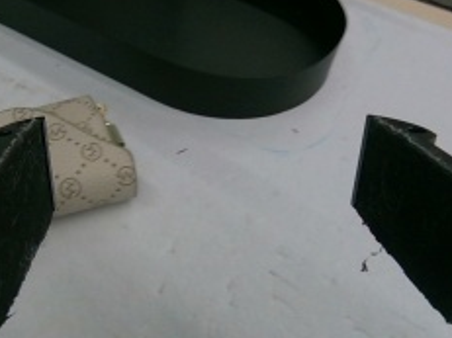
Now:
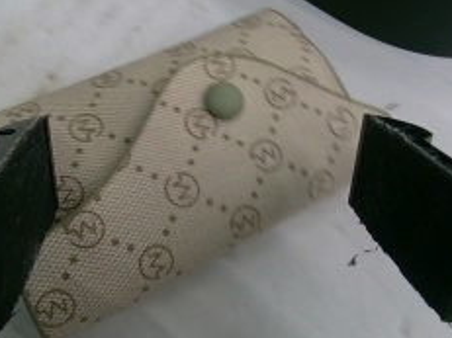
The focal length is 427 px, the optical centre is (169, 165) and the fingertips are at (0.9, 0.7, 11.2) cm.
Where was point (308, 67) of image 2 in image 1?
[88, 122]
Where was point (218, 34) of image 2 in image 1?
[45, 106]
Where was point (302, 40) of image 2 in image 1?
[92, 109]
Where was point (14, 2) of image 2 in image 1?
out of view
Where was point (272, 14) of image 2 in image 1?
[85, 97]
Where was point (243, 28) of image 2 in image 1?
[61, 103]
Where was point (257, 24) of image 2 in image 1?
[70, 101]
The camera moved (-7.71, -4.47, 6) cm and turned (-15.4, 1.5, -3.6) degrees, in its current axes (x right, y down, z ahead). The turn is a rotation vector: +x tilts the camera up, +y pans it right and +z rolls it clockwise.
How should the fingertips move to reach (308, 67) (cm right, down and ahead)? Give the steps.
In image 1: (88, 122)
Lens distortion: small
With the camera's turn undone = (88, 122) rotated by (15.4, -1.5, 3.6) degrees = (77, -7)
Disparity in x = 77 - 308 = -231 px
Pixels from centre = 77 - 169 = -92 px
Depth = (focal length · move right - pixels from centre · move ahead) / disparity = (427 · (-7.71) - (-92) · 6) / (-231) = (-3292.17 - (-552)) / (-231) = -2740.17 / (-231) = 11.9 cm
Right of the camera = (x - centre x) · depth / focal length = (308 - 169) · 11.9 / 427 = 3.9 cm
Down from the camera = (y - centre y) · depth / focal length = (67 - 165) · 11.9 / 427 = -2.7 cm
Offset = (right, down, depth) - fingertips = (3.9, -2.7, 11.9) - (0.9, 0.7, 11.2) = (3.0, -3.4, 0.7) cm
Between the fingers? no
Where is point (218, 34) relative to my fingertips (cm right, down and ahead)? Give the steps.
In image 1: (45, 106)
Lens distortion: small
With the camera's turn undone = (45, 106) rotated by (15.4, -1.5, 3.6) degrees = (30, -29)
Disparity in x = 30 - 218 = -188 px
Pixels from centre = 30 - 169 = -139 px
Depth = (focal length · move right - pixels from centre · move ahead) / disparity = (427 · (-7.71) - (-139) · 6) / (-188) = (-3292.17 - (-834)) / (-188) = -2458.17 / (-188) = 13.1 cm
Right of the camera = (x - centre x) · depth / focal length = (218 - 169) · 13.1 / 427 = 1.5 cm
Down from the camera = (y - centre y) · depth / focal length = (34 - 165) · 13.1 / 427 = -4.0 cm
Offset = (right, down, depth) - fingertips = (1.5, -4.0, 13.1) - (0.9, 0.7, 11.2) = (0.6, -4.7, 1.9) cm
Between the fingers? no
